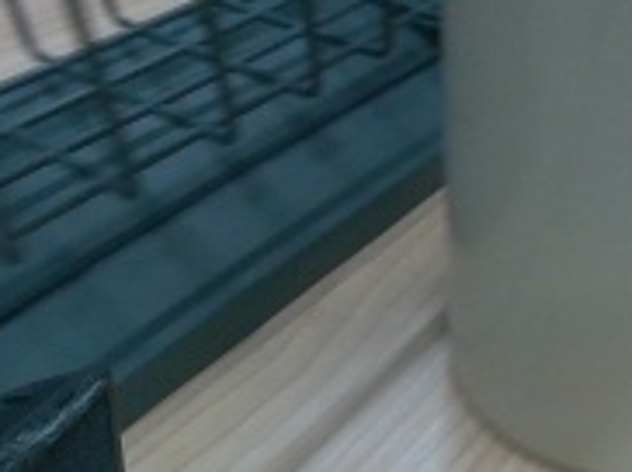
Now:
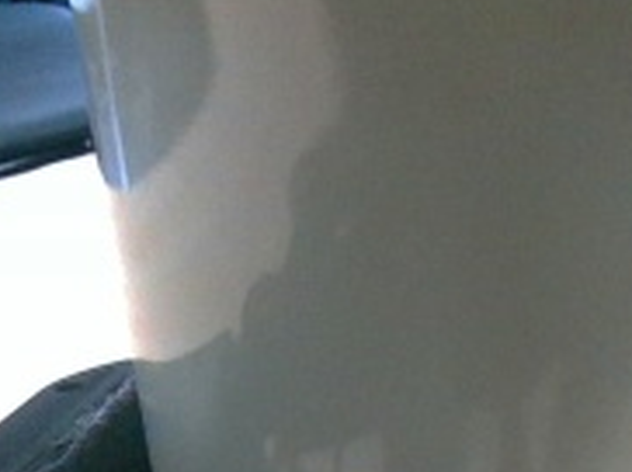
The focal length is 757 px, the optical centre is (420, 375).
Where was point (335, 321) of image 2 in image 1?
out of view
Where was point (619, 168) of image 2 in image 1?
out of view
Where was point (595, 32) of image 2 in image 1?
out of view
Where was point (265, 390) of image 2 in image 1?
out of view
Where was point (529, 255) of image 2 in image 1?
out of view
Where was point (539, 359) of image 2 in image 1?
out of view
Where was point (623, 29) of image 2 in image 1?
out of view
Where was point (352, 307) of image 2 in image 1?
out of view
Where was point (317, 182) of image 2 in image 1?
out of view
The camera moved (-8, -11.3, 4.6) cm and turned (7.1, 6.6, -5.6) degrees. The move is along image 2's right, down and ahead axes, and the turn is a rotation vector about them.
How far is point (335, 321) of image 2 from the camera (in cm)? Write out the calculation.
In image 1: out of view, so can't triangulate
Estimated depth ≈ 5.0 cm
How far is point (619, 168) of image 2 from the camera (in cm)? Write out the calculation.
In image 1: out of view, so can't triangulate
Estimated depth ≈ 4.1 cm
